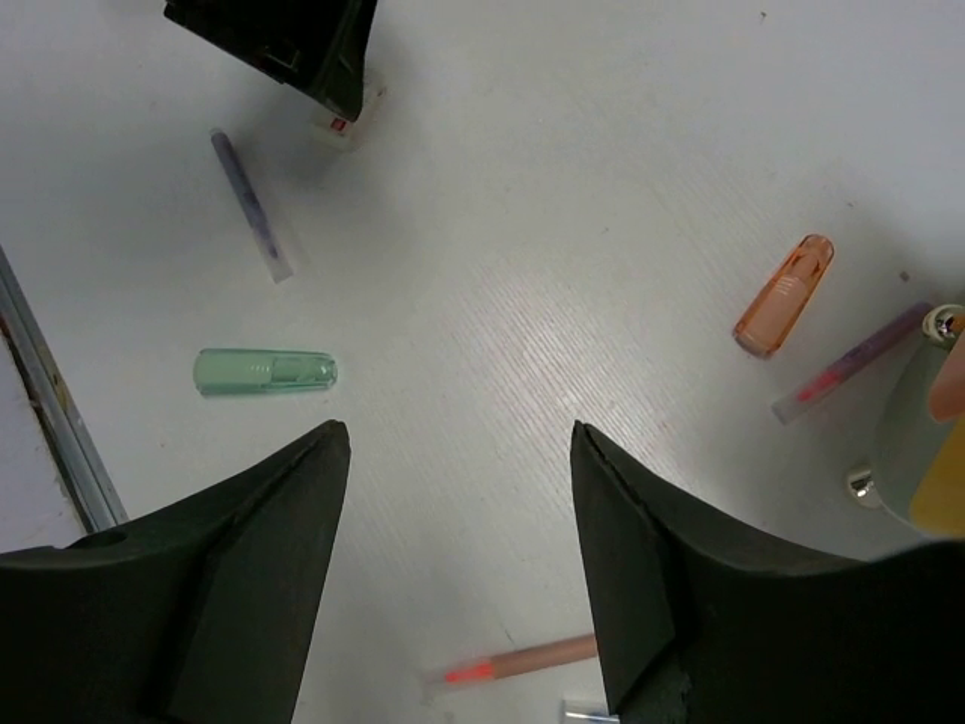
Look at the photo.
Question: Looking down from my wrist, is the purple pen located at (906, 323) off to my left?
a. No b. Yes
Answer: a

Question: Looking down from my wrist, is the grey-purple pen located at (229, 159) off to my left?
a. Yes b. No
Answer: a

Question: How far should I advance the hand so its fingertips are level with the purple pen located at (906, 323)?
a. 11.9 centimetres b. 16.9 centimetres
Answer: b

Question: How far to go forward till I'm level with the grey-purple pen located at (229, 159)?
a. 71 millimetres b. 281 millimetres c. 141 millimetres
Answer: b

